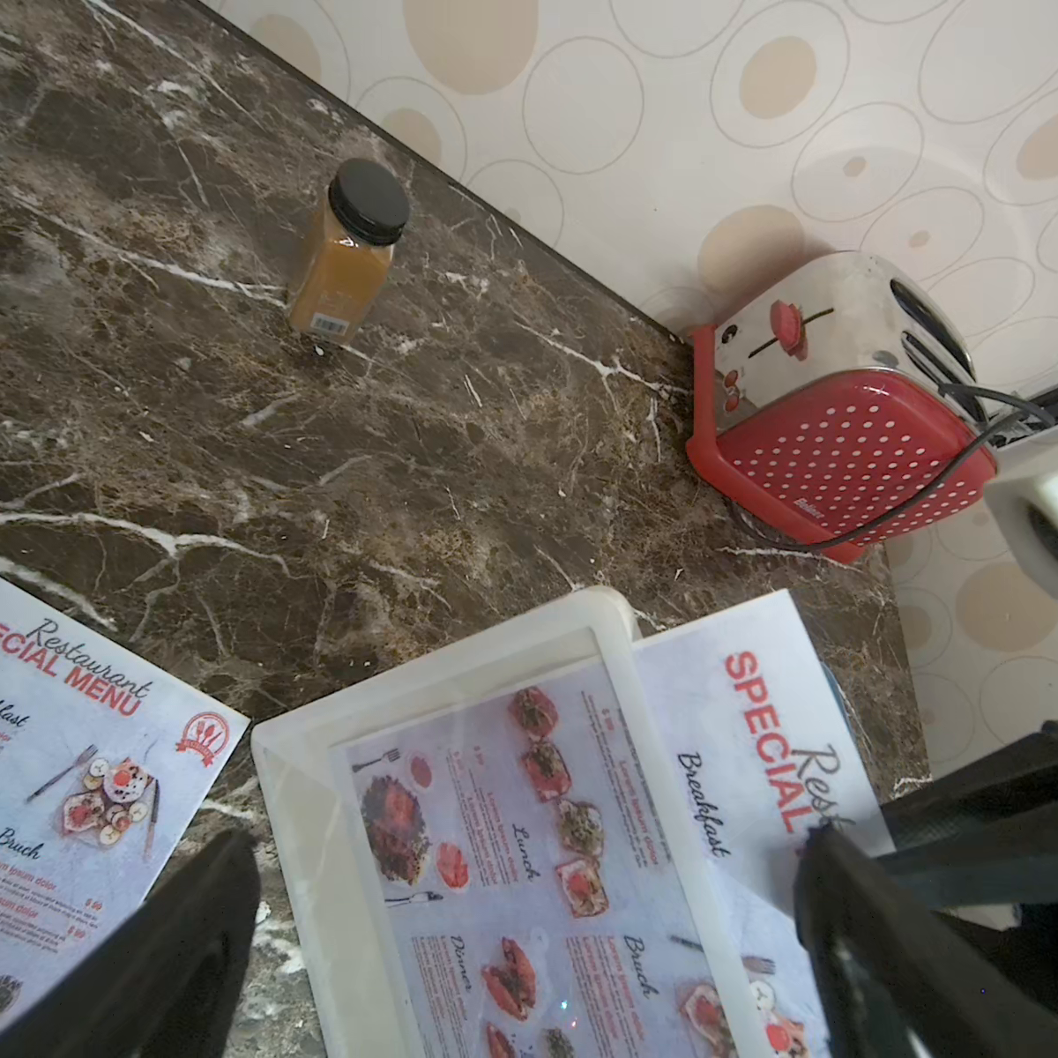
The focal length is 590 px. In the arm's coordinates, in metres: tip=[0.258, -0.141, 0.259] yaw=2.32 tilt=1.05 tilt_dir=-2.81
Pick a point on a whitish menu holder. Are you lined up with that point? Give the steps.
Whitish menu holder: pixel (575, 629)
Going straight down, the gripper lands at: (218, 844)
Offset right in the picture ≈ 0.055 m
Offset up in the picture ≈ 0.058 m
Picture right, in the arm's axes = (cos(yaw), sin(yaw)) = (cos(2.32), sin(2.32)) = (-0.681, 0.732)
Picture up, in the arm's axes = (-sin(yaw), cos(yaw)) = (-0.732, -0.681)
Move = offset right * picture right + offset up * picture up = 0.055 * (-0.681, 0.732) + 0.058 * (-0.732, -0.681) = (-0.080, 0.001) m
New position = tip + move = (0.258, -0.141) + (-0.080, 0.001) = (0.178, -0.140) m
Distance to move = sqrt((-0.080)^2 + 0.001^2) = 0.080 m
Lined up (within 0.02 m)? 0.080 >= 0.02, so no
